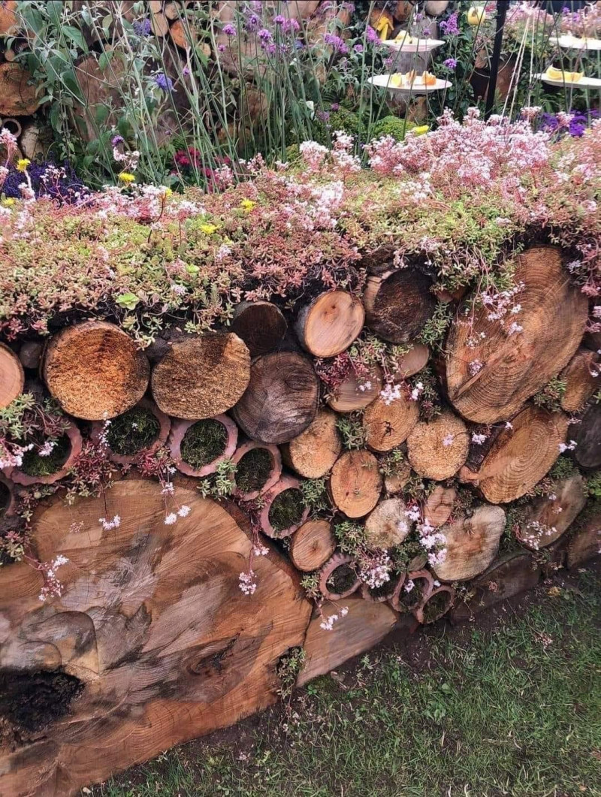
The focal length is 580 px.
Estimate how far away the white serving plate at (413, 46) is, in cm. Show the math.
Edges: (381, 42), (445, 42)
Real size ≈ 32.5 cm
Size in the image = 445 - 381 = 64 px
Distance = focal length × real size / size in the image = 580 × 32.5 / 64 = 294.5 cm
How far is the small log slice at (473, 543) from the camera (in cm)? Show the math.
Edges: (474, 508), (474, 577)
Real size ≈ 27.9 cm
Size in the image = 577 - 508 = 69 px
Distance = focal length × real size / size in the image = 580 × 27.9 / 69 = 234.5 cm
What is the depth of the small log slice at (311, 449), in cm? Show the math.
Edges: (286, 463), (336, 415)
Real size ≈ 22.2 cm
Size in the image = √((336 - 286)² + (463 - 415)²) = 69 px
Distance = focal length × real size / size in the image = 580 × 22.2 / 69 = 186.6 cm
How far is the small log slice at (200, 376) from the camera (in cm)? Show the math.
Edges: (151, 377), (250, 377)
Real size ≈ 25.6 cm
Size in the image = 250 - 151 = 99 px
Distance = focal length × real size / size in the image = 580 × 25.6 / 99 = 150.0 cm
